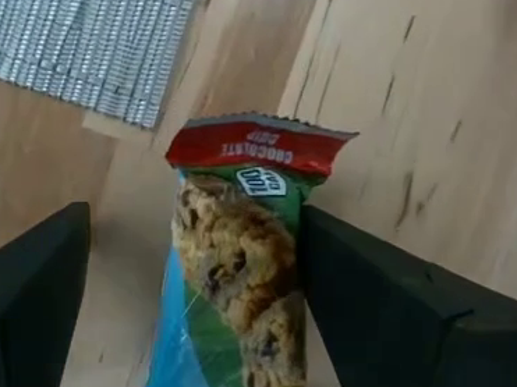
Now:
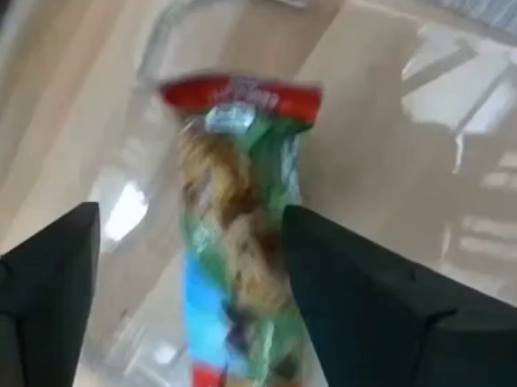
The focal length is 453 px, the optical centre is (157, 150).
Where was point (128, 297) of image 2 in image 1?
out of view
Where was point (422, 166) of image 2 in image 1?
out of view
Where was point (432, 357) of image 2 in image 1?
on the gripper
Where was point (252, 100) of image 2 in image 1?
moved
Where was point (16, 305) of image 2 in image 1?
on the gripper
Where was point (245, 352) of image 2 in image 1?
out of view
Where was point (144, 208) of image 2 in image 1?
out of view
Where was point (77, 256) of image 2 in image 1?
on the gripper
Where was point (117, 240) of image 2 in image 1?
out of view
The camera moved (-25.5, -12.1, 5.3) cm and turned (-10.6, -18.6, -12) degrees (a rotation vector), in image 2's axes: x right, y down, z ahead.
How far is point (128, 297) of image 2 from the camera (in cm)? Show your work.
Same point in image 1: out of view, so can't triangulate
Depth ≈ 16.3 cm
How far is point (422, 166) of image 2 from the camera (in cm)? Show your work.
Same point in image 1: out of view, so can't triangulate
Depth ≈ 12.2 cm
